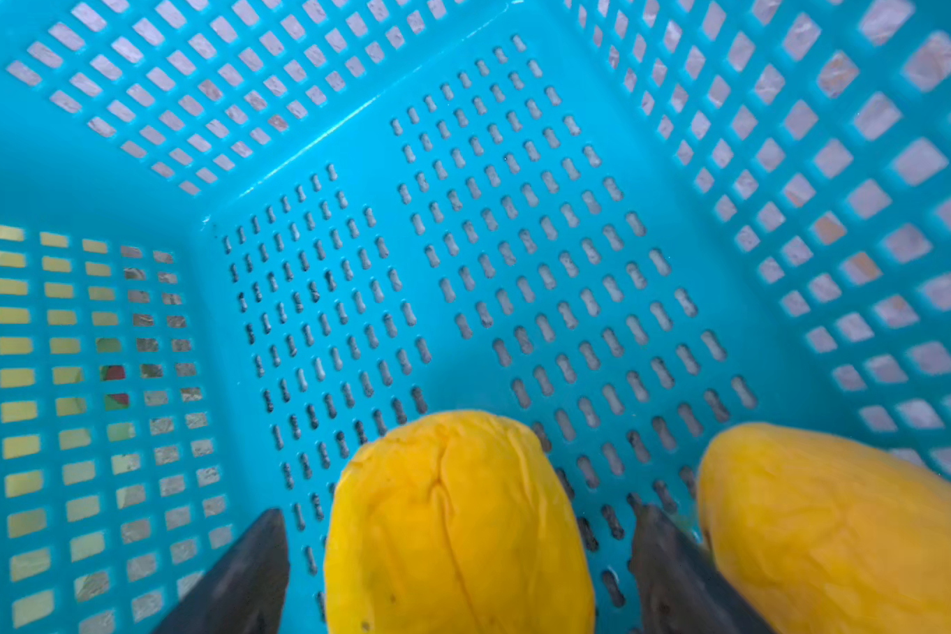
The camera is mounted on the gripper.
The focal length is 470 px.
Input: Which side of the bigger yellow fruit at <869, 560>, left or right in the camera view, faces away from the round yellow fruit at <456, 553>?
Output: right
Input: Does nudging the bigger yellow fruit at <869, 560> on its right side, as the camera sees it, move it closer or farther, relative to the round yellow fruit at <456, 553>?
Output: closer
